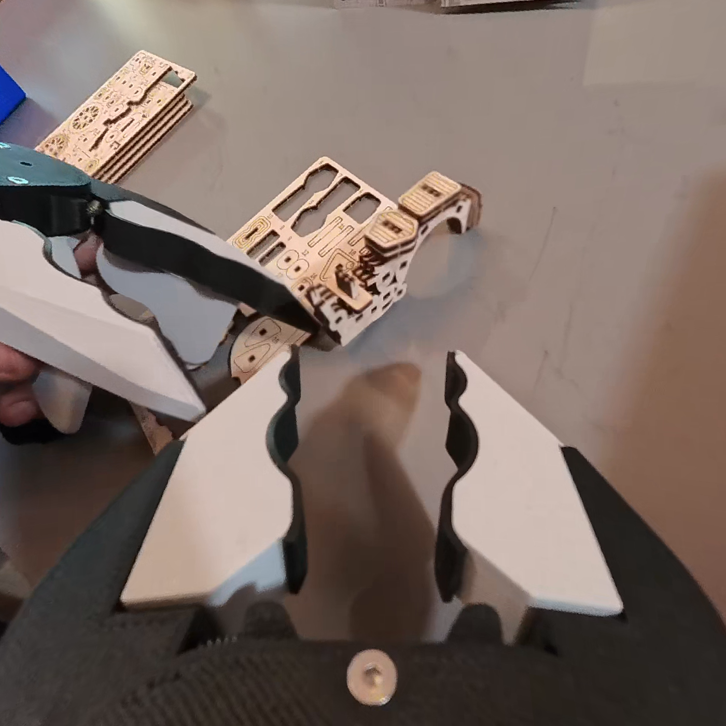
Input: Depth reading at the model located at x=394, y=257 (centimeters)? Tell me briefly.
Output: I'd say 16.2 cm.
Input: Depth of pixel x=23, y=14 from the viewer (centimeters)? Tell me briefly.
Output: Pixel x=23, y=14 sits about 53.8 cm away.
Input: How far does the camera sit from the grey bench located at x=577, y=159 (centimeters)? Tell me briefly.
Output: I'd say 19.4 cm.
